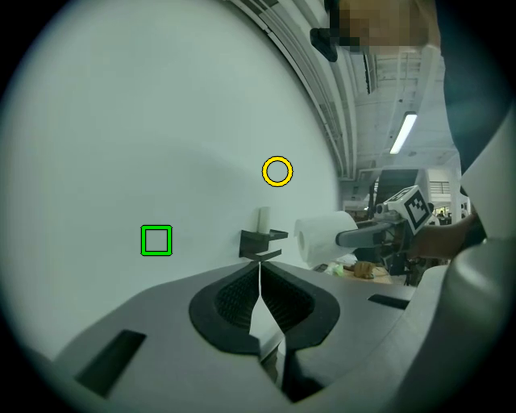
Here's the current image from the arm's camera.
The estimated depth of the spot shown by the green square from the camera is 8.1 inches.
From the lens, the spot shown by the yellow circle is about 22.5 inches away.
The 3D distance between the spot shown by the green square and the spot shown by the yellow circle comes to 21.0 inches.
